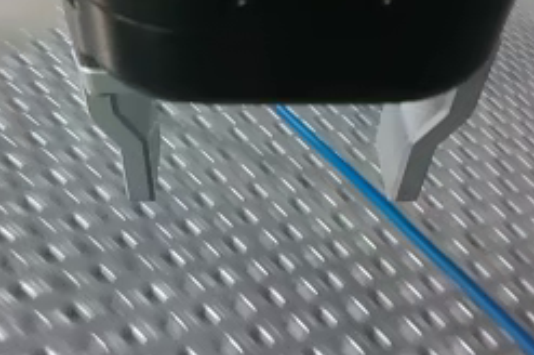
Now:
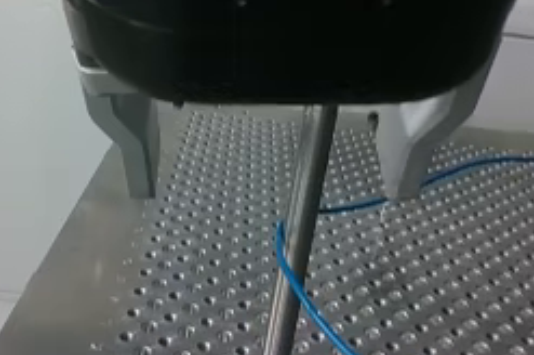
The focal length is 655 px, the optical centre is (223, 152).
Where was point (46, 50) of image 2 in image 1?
out of view
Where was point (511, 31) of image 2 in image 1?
out of view
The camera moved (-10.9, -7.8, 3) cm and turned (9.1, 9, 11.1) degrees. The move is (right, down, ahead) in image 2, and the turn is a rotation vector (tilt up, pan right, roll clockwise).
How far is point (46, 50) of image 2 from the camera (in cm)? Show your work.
In image 1: out of view, so can't triangulate
Estimated depth ≈ 120.2 cm
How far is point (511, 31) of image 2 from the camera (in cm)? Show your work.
In image 1: out of view, so can't triangulate
Estimated depth ≈ 114.2 cm
